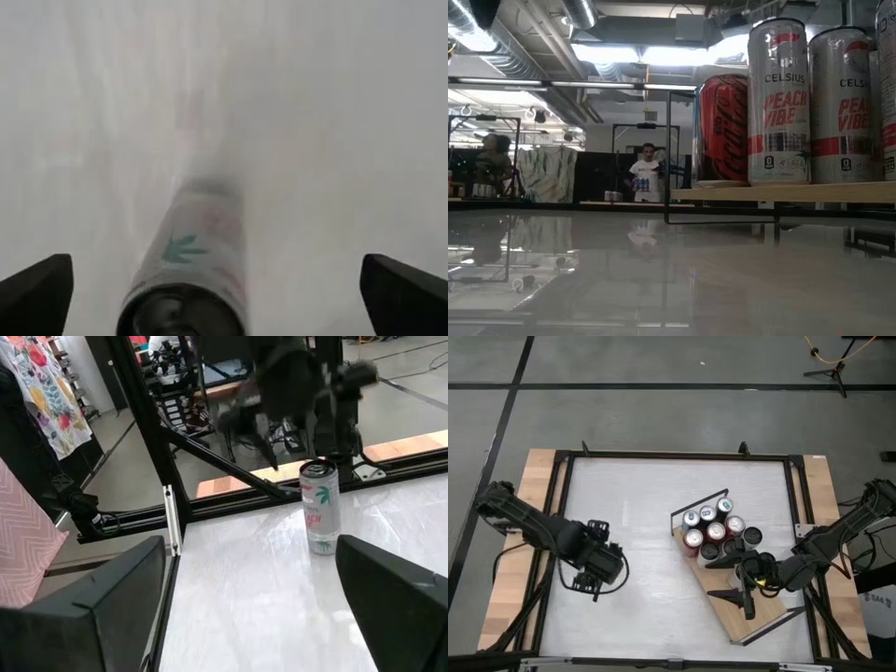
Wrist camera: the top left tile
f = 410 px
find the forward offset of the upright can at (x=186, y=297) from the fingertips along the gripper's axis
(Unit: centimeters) Approx. 3.8 centimeters.
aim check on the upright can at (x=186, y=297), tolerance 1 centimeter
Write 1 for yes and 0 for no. 0
